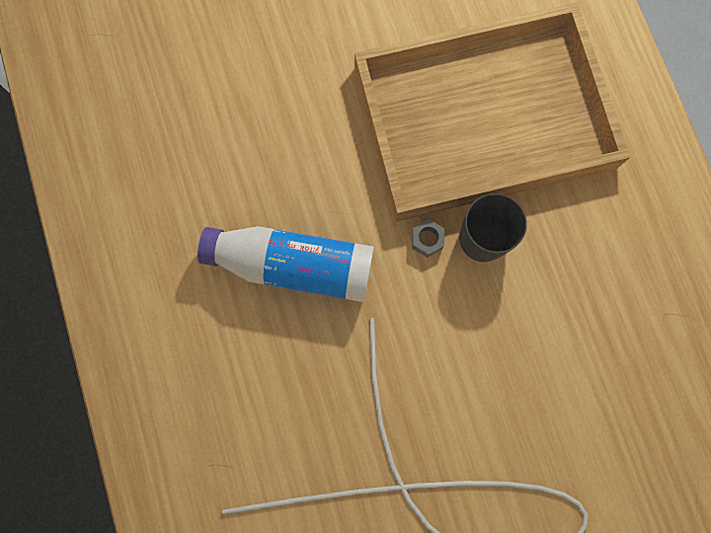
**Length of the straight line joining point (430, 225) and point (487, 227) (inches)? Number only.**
2

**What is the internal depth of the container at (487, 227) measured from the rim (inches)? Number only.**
2

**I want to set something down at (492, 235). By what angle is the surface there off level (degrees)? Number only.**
0

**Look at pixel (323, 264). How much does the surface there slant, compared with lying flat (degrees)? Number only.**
6

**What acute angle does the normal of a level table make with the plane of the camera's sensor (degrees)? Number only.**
79

